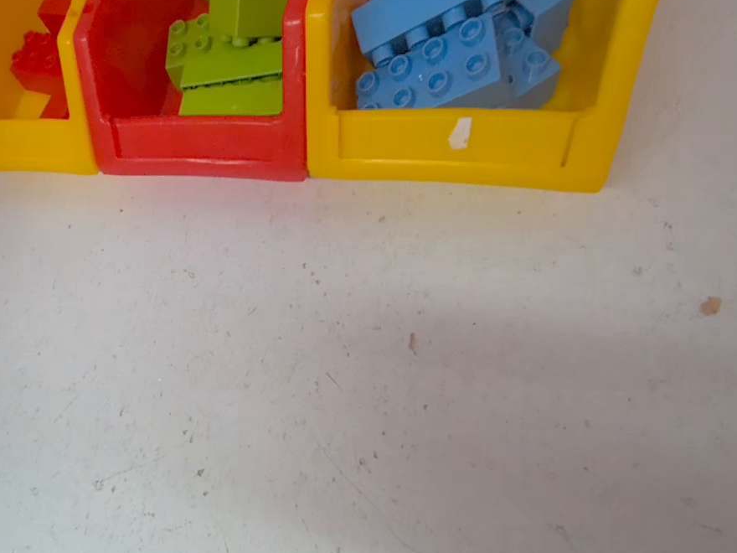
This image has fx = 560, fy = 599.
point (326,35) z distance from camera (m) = 0.248
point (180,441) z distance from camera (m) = 0.258
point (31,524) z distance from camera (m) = 0.246
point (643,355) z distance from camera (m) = 0.259
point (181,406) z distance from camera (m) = 0.265
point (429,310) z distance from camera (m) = 0.274
